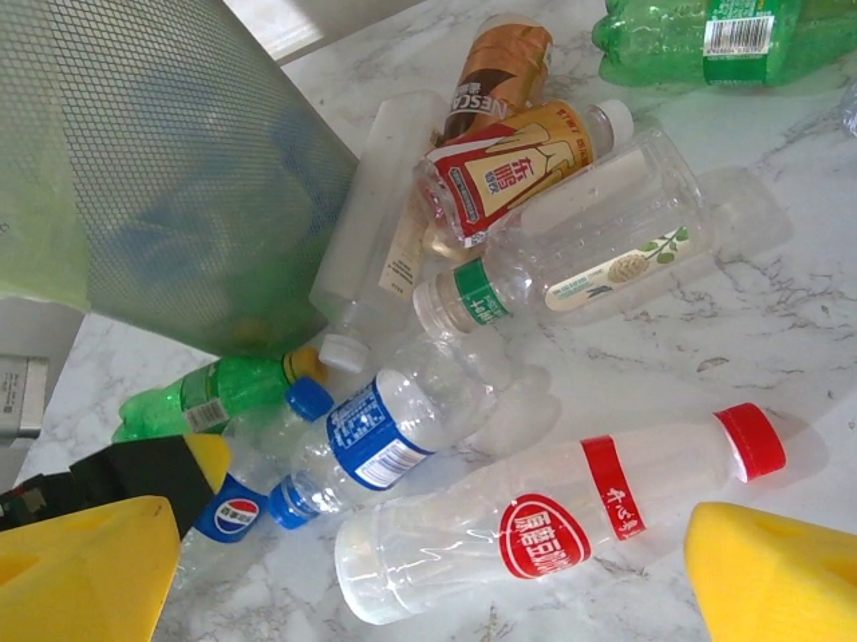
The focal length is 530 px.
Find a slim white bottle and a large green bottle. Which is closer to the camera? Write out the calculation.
Slim white bottle: pixel (530, 515), depth ≈ 22.4 cm
Large green bottle: pixel (652, 40), depth ≈ 30.3 cm
Compare the depths: 22.4 < 30.3
Answer: slim white bottle
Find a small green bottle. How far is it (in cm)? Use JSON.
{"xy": [233, 384], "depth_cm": 36.7}
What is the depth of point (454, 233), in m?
0.30
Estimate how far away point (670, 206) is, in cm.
25.3
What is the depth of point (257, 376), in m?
0.37
